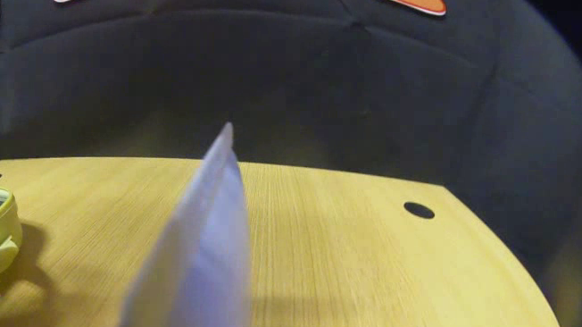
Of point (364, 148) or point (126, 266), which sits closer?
point (126, 266)

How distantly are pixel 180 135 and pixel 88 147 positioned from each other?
22.3 cm

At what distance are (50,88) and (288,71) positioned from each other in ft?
1.616

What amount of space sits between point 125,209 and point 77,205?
8.3 cm

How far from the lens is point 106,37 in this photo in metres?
0.455

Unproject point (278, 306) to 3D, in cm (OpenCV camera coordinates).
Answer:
(-0.4, 13.4, 22.5)

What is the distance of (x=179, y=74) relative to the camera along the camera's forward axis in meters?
0.504

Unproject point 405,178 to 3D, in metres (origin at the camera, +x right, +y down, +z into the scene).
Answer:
(0.248, 0.018, 0.605)

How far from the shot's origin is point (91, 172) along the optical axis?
0.471 meters

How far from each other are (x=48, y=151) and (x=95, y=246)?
1.535 ft

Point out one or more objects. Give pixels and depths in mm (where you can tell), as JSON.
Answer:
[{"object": "table", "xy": [387, 289], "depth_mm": 268}, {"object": "white tube", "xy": [195, 316]}]

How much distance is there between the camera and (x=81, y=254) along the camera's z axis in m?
0.244

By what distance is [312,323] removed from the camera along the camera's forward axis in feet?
0.689

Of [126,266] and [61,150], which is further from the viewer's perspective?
[61,150]

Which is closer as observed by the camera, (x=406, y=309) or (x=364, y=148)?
(x=406, y=309)

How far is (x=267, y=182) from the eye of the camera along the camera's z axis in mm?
494

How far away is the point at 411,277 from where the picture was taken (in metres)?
0.294

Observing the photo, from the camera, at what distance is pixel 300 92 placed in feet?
1.743
